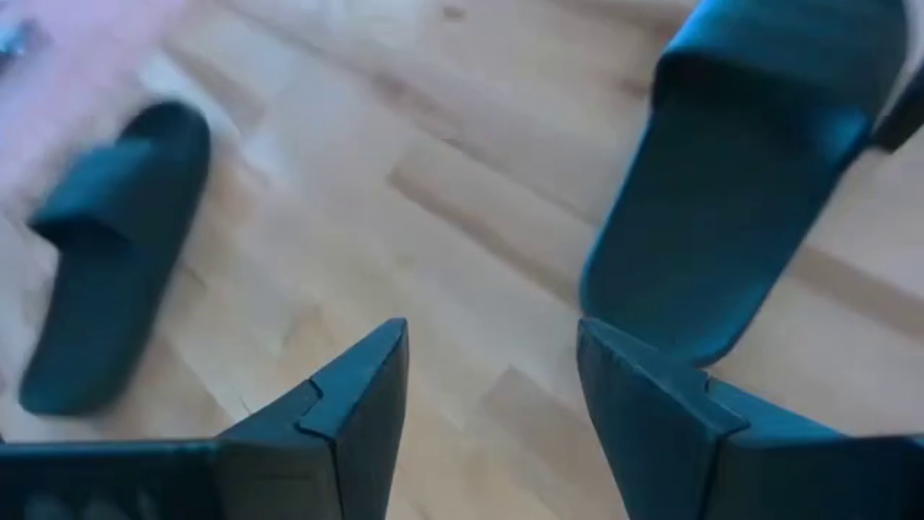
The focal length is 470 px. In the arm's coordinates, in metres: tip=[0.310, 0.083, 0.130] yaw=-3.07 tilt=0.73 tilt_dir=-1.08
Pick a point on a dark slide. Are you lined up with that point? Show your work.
Dark slide: pixel (777, 70)
Going straight down, the gripper lands at: (579, 376)
Offset right in the image ≈ 0.095 m
Offset up in the image ≈ 0.117 m
Image right, in the arm's axes = (cos(yaw), sin(yaw)) = (cos(-3.07), sin(-3.07)) = (-0.997, -0.072)
Image up, in the arm's axes = (-sin(yaw), cos(yaw)) = (0.072, -0.997)
Move = offset right × image right + offset up × image up = 0.095 × (-0.997, -0.072) + 0.117 × (0.072, -0.997) = (-0.086, -0.123) m
Goal = tip + move = (0.310, 0.083) + (-0.086, -0.123) = (0.224, -0.040) m
Length of the move = √((-0.086)² + (-0.123)²) = 0.150 m
Lined up (within 0.02 m)? 0.150 ≥ 0.02, so no
